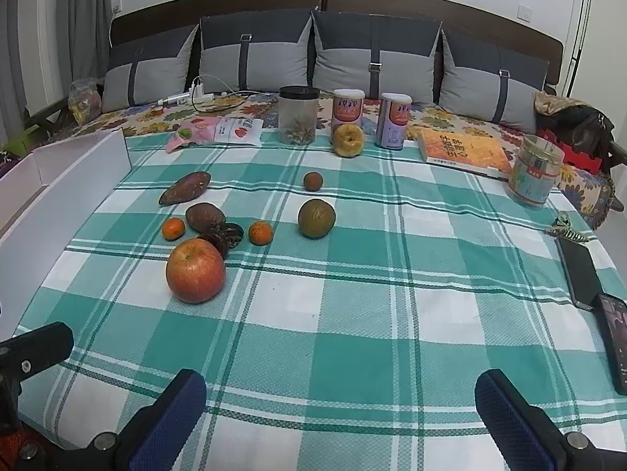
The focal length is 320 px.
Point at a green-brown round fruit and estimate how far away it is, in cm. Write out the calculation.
Location: (316, 217)
Edges: (317, 198), (317, 239)
Span in the image = 239 − 198 = 41 px
Physical span ≈ 5.2 cm
Distance from the camera = focal length × physical span ÷ span in the image = 320 × 5.2 ÷ 41 = 40.6 cm
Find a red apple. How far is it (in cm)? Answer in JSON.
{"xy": [194, 271], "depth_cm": 29.7}
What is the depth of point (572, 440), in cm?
6.1
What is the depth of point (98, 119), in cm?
114.7
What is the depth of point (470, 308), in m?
0.348
